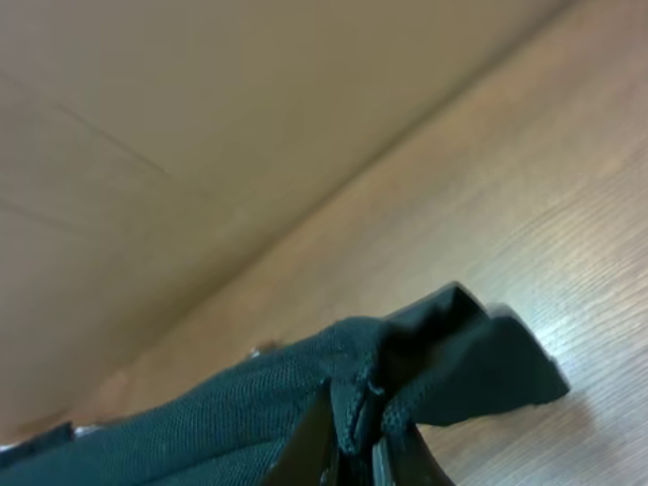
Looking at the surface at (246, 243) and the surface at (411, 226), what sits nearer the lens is the surface at (411, 226).
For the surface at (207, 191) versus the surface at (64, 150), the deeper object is the surface at (207, 191).
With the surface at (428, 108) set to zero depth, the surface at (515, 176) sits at -0.10 m.
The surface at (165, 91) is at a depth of 0.51 m.
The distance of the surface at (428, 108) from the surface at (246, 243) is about 0.38 m.
